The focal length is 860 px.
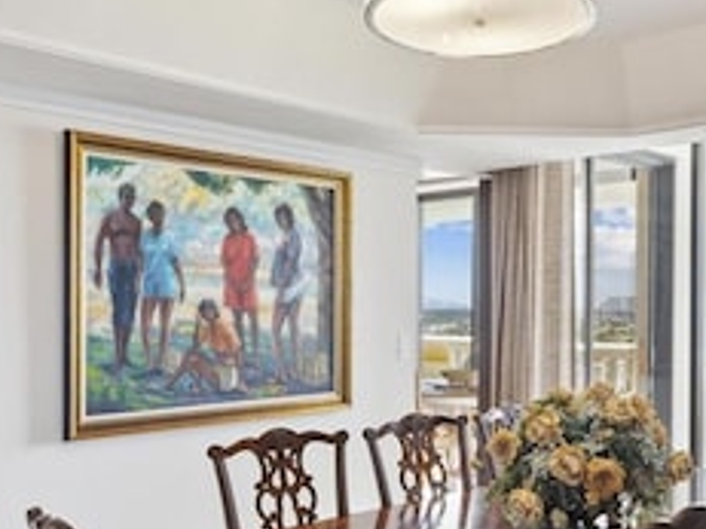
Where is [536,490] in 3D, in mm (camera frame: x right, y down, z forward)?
(536, 655, 2415)

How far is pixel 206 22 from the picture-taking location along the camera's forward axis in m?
3.19

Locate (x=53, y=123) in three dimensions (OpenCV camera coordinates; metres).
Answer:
(-1.14, -0.54, 3.54)

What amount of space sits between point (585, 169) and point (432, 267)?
4.50 feet

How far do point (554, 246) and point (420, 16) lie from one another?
3324mm

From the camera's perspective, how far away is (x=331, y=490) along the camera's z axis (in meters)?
4.42

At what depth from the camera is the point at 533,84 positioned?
4004mm

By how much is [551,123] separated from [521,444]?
2.01 m

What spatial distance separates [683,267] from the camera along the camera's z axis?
16.5ft

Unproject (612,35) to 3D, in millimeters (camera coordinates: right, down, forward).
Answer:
(1113, -966, 3611)

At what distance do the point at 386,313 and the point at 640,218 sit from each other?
173 centimetres

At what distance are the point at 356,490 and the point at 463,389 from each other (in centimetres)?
166

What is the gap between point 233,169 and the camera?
3.99 meters

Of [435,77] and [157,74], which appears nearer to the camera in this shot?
[157,74]

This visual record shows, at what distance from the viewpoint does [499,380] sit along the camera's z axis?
557 centimetres

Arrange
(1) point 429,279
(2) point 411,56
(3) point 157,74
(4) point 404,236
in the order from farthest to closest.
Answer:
(1) point 429,279 > (4) point 404,236 > (2) point 411,56 > (3) point 157,74

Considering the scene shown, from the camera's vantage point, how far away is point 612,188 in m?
5.31

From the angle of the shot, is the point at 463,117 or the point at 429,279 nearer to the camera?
the point at 463,117

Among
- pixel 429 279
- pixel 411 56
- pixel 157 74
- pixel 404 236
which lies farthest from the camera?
pixel 429 279

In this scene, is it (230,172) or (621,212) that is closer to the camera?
(230,172)

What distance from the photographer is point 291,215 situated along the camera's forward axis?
13.9 ft

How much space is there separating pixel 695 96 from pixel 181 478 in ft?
9.20

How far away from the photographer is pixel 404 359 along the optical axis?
15.8 ft
